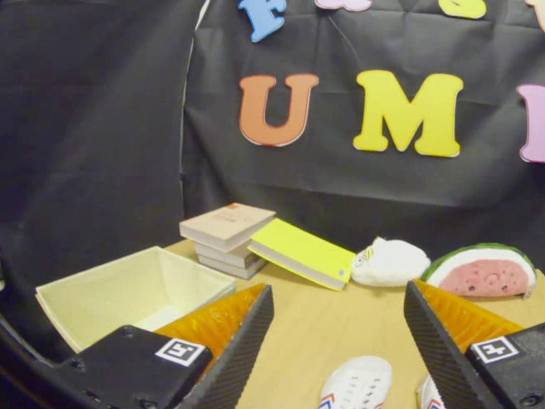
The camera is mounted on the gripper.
farther from lens, the open cream storage box at 133,294 or the yellow-green book at 303,252 ... yellow-green book
additional distance the spot at pixel 289,74 beyond the watermelon-slice plush at 483,271 (centimeters) ... 46
front-most of the spot at pixel 181,196, the pale wooden counter at 315,335 ... pale wooden counter at 315,335
which farther the spot at pixel 195,109 vs the spot at pixel 316,191 ... spot at pixel 195,109
the spot at pixel 250,174 camera depth (centimeters) ... 106
the spot at pixel 518,12 camera distance (centimeters) ... 38
distance from camera to the spot at pixel 506,243 (centimeters) ... 67
